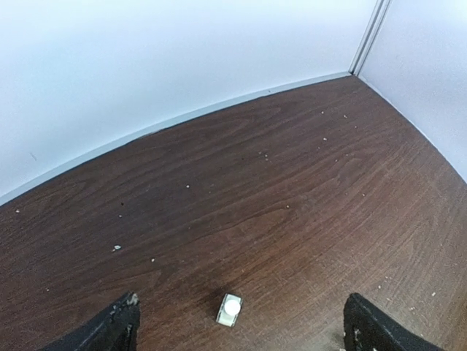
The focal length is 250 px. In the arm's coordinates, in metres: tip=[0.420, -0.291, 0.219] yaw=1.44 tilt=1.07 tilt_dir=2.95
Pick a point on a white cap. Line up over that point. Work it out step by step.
White cap: at (232, 305)
Where the gripper would land: (224, 329)
Error right in the picture ~ 0.006 m
Error up in the picture ~ 0.025 m
Picture right, in the arm's axes = (cos(yaw), sin(yaw)) = (cos(1.44), sin(1.44)) = (0.130, 0.991)
Picture up, in the arm's axes = (-sin(yaw), cos(yaw)) = (-0.991, 0.130)
Move = error right * picture right + error up * picture up = 0.006 * (0.130, 0.991) + 0.025 * (-0.991, 0.130) = (-0.024, 0.009) m
New position = tip + move = (0.420, -0.291) + (-0.024, 0.009) = (0.396, -0.282) m
Length of the move = sqrt((-0.024)**2 + 0.009**2) = 0.026 m
Lined up before moving (within 0.02 m)? 0.026 >= 0.02, so no
